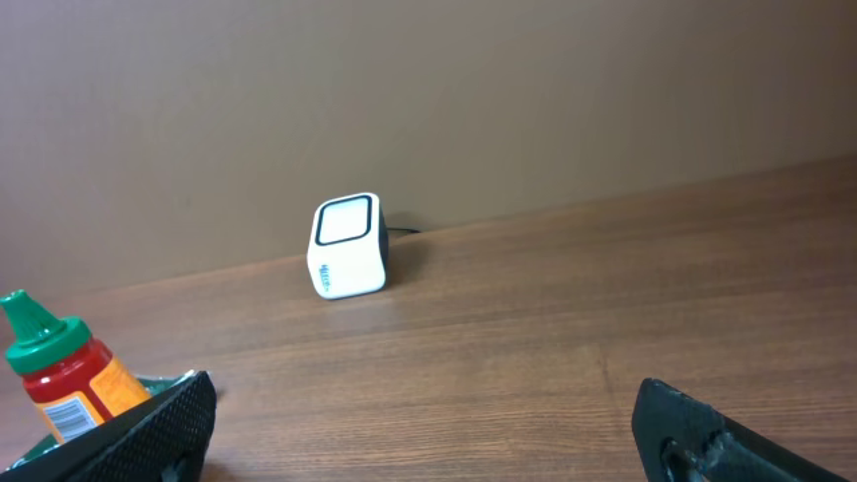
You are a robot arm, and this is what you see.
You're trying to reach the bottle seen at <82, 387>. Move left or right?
I'm going with left.
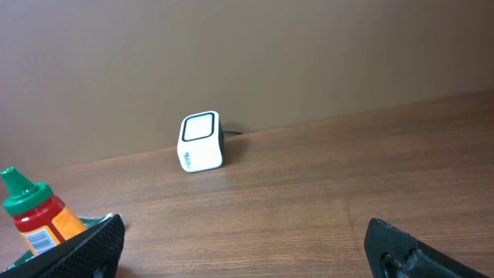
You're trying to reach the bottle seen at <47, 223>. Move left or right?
I'm going with left.
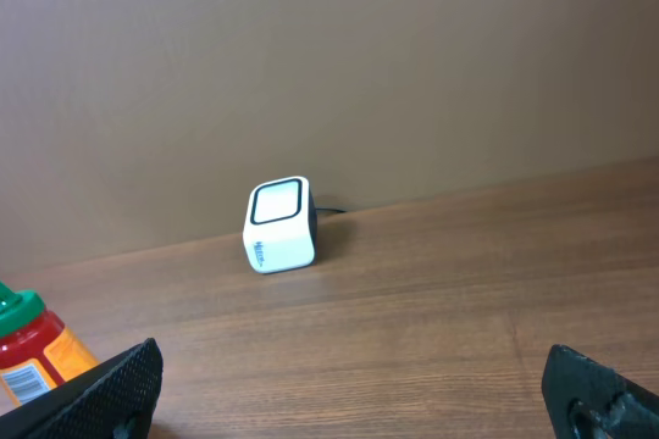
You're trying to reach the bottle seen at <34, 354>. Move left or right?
I'm going with left.
